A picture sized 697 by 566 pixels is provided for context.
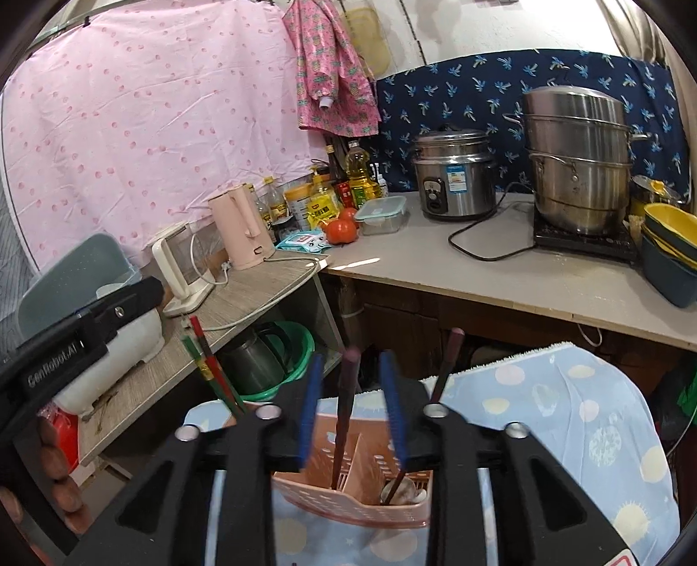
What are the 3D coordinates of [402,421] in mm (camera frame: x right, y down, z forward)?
(16, 42, 74)

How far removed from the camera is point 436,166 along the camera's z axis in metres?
0.671

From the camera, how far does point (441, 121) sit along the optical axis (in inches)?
32.73

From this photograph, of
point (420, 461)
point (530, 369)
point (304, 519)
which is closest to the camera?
point (420, 461)

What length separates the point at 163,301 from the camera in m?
0.701

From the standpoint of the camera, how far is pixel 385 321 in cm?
88.3

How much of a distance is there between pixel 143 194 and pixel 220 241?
326 millimetres

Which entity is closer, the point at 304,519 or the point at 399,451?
the point at 399,451

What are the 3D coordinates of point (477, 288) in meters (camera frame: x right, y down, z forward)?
(0.242, 0.008, 0.473)

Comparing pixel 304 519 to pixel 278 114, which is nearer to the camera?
pixel 304 519

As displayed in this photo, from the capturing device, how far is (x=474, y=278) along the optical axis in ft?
1.642

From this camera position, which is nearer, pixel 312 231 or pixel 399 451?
pixel 399 451

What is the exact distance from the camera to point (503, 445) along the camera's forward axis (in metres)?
0.058

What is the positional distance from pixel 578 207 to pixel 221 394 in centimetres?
68.1

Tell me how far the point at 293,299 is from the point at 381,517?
71.1 centimetres

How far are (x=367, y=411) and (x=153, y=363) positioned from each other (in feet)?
1.599

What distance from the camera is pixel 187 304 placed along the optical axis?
2.097 feet

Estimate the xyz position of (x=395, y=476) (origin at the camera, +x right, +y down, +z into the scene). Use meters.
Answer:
(0.051, 0.207, 0.237)

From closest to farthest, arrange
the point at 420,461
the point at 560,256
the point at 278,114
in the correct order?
the point at 420,461 < the point at 560,256 < the point at 278,114

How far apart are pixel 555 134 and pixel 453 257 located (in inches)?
14.65

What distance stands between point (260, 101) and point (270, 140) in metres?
0.177

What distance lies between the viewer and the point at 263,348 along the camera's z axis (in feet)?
2.415

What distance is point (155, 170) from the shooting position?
621 millimetres
